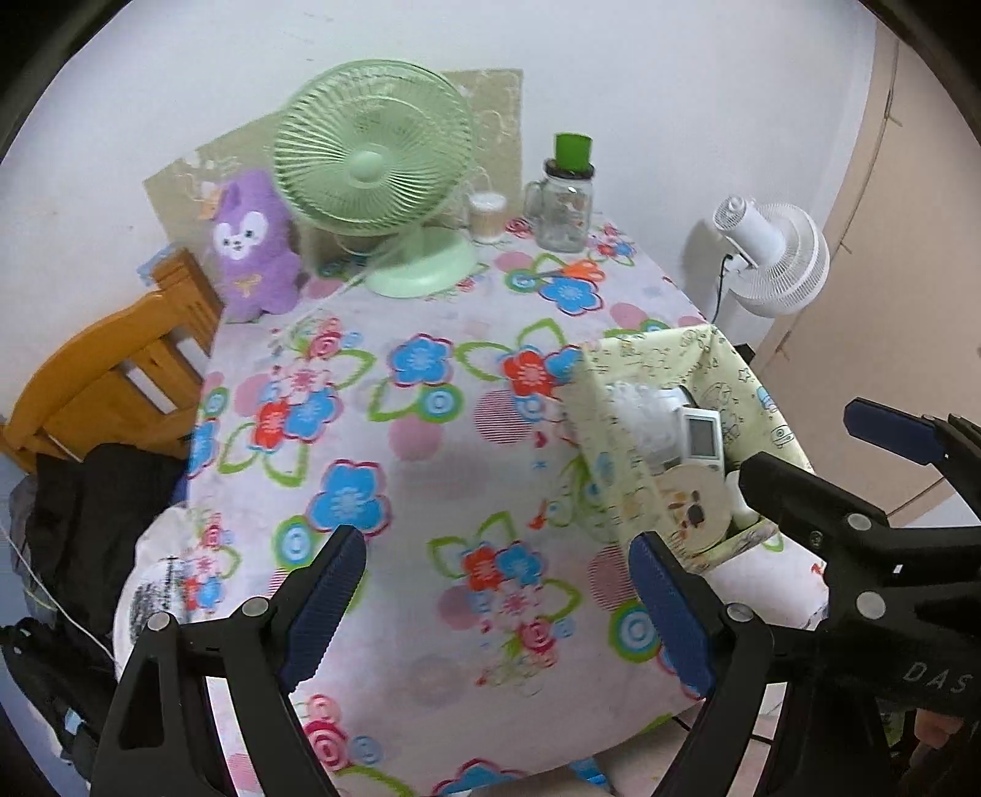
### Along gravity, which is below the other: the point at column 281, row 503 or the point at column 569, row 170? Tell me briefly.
It's the point at column 281, row 503.

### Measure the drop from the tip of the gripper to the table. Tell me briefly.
The drop is 19 cm.

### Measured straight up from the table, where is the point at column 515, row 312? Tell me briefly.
Its height is 0 cm.

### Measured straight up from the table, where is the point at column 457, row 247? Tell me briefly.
It's 2 cm up.

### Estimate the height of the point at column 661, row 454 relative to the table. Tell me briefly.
It's 5 cm up.

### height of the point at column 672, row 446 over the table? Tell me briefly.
Its height is 5 cm.

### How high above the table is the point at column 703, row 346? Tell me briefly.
Its height is 8 cm.

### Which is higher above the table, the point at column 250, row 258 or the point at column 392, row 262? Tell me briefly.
It's the point at column 250, row 258.

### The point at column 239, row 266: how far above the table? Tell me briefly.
Its height is 10 cm.

